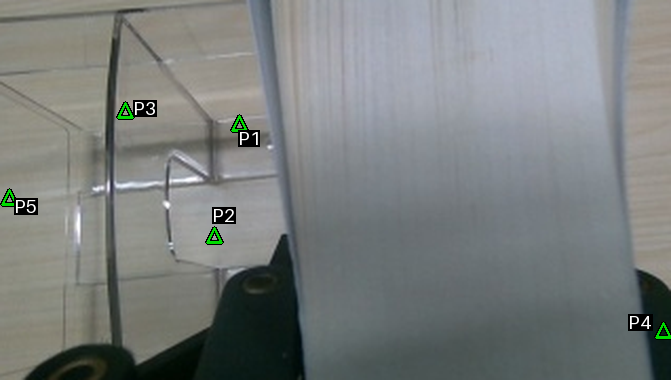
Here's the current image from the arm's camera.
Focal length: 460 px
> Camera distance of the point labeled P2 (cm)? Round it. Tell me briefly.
About 30 cm from the camera.
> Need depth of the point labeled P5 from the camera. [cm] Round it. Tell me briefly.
Depth: 30 cm.
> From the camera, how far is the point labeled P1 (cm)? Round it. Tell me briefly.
Maybe 31 cm.
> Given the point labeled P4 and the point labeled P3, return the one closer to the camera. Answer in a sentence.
The closer one is the point labeled P4.
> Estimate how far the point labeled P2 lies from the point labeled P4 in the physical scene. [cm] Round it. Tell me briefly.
Roughly 26 cm.
